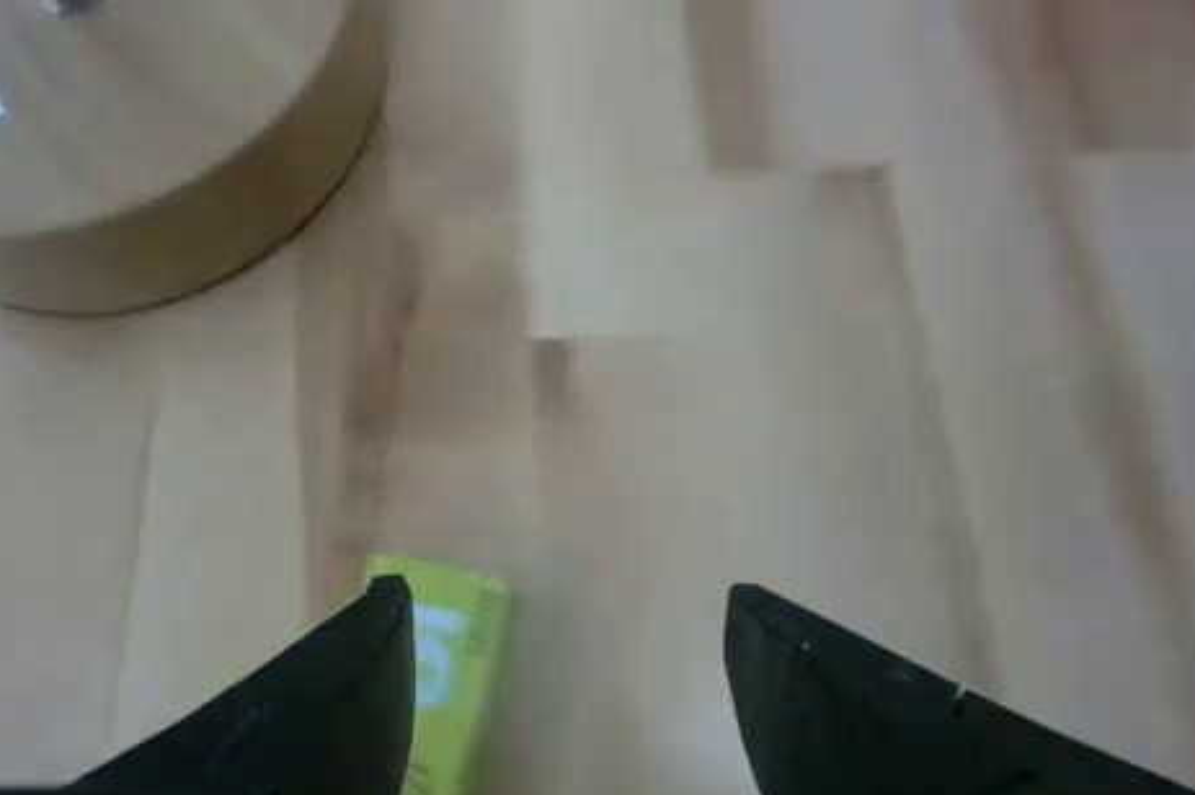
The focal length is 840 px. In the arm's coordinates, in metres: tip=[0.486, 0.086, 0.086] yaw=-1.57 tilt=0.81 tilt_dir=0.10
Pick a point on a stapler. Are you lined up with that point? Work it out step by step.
Stapler: at (440, 729)
Where the gripper would land if it went straight down: (583, 724)
Gap right in the image ≈ -0.028 m
Gap up in the image ≈ -0.004 m
Image right, in the arm's axes = (cos(yaw), sin(yaw)) = (cos(-1.57), sin(-1.57)) = (0.001, -1.000)
Image up, in the arm's axes = (-sin(yaw), cos(yaw)) = (1.000, 0.001)
Move = gap right · image right + gap up · image up = -0.028 · (0.001, -1.000) + (-0.004) · (1.000, 0.001) = (-0.004, 0.028) m
Goal = tip + move = (0.486, 0.086) + (-0.004, 0.028) = (0.482, 0.114) m
Length of the move = √((-0.004)² + 0.028²) = 0.028 m
Lined up (within 0.02 m)? 0.028 ≥ 0.02, so no
